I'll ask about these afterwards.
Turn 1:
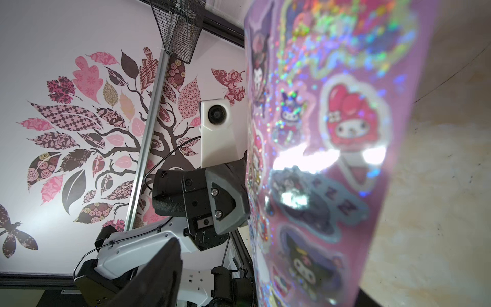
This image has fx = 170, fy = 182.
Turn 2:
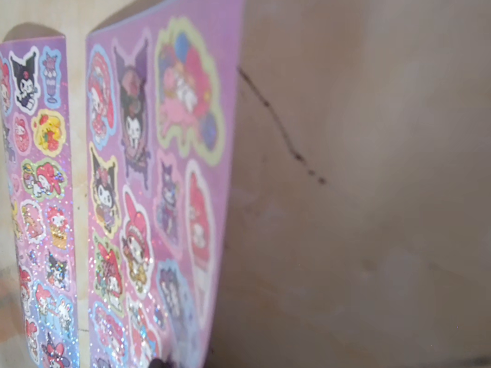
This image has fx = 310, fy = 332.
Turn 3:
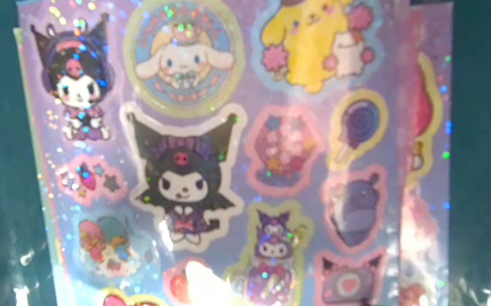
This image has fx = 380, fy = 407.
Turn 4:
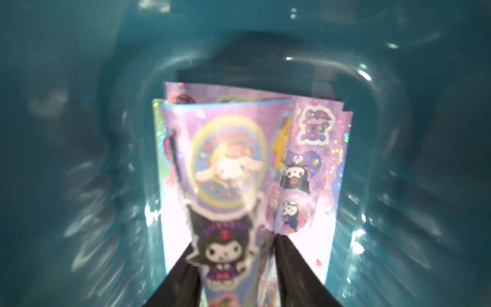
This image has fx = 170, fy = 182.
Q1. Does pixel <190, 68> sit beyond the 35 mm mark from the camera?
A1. yes

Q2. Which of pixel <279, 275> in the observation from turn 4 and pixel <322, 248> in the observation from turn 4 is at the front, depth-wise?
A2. Comparing pixel <279, 275> in the observation from turn 4 with pixel <322, 248> in the observation from turn 4, the nearer to the camera is pixel <279, 275> in the observation from turn 4.

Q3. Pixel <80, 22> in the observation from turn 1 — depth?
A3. The estimated depth of pixel <80, 22> in the observation from turn 1 from the camera is 575 mm.

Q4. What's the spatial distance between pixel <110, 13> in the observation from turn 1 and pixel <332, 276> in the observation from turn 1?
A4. A straight line from pixel <110, 13> in the observation from turn 1 to pixel <332, 276> in the observation from turn 1 would be 862 mm long.

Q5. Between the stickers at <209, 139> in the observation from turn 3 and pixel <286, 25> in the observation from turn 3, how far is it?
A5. The segment joining pixel <286, 25> in the observation from turn 3 and the stickers at <209, 139> in the observation from turn 3 has a length of 29 mm.

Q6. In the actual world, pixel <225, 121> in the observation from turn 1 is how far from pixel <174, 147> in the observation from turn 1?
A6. In the real scene, pixel <225, 121> in the observation from turn 1 and pixel <174, 147> in the observation from turn 1 are separated by 569 mm, point to point.

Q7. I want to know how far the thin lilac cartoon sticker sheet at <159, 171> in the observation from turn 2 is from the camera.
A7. The range from the camera to the thin lilac cartoon sticker sheet at <159, 171> in the observation from turn 2 is 83 mm.

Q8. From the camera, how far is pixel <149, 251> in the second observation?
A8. In camera coordinates, pixel <149, 251> in the second observation has a depth of 91 mm.

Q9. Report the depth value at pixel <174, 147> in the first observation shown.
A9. The range from the camera to pixel <174, 147> in the first observation shown is 708 mm.

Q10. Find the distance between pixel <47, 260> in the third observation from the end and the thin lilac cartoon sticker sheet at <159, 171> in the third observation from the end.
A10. Measured point to point, pixel <47, 260> in the third observation from the end and the thin lilac cartoon sticker sheet at <159, 171> in the third observation from the end are 99 mm apart.

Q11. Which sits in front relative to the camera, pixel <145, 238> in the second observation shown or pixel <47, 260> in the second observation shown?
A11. In the depth comparison of pixel <145, 238> in the second observation shown and pixel <47, 260> in the second observation shown, the closer one is pixel <145, 238> in the second observation shown.

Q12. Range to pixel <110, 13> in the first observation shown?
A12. The z-distance from the camera to pixel <110, 13> in the first observation shown is 593 mm.

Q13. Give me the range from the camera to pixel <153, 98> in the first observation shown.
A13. Relative to the camera, pixel <153, 98> in the first observation shown sits at a depth of 638 mm.

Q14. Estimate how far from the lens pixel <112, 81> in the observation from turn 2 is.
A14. The camera sees pixel <112, 81> in the observation from turn 2 at a depth of 92 mm.

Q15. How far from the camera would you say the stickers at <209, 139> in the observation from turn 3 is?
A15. The stickers at <209, 139> in the observation from turn 3 has a depth from the camera of 87 mm.

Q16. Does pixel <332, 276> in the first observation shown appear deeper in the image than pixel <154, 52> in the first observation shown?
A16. no

